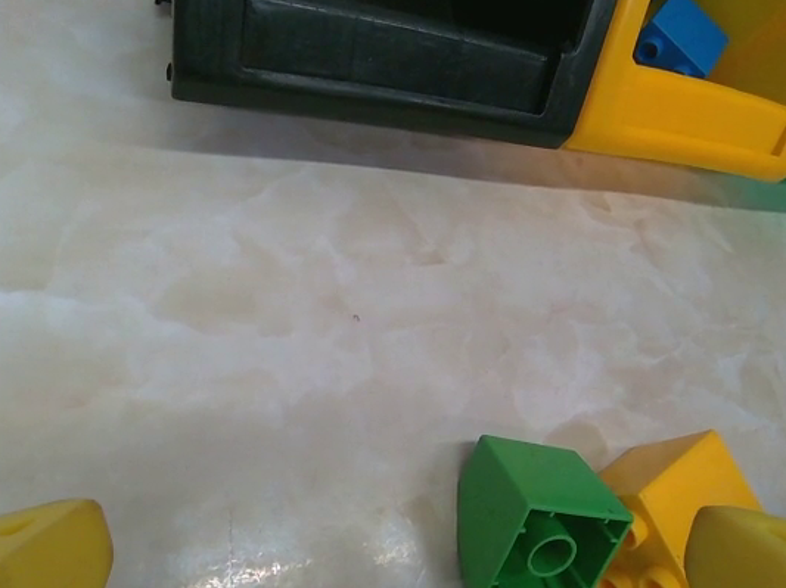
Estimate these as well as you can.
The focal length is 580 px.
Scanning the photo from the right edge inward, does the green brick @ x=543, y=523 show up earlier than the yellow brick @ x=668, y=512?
No

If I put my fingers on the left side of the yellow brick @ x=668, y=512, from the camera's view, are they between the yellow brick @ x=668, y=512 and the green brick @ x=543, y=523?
Yes

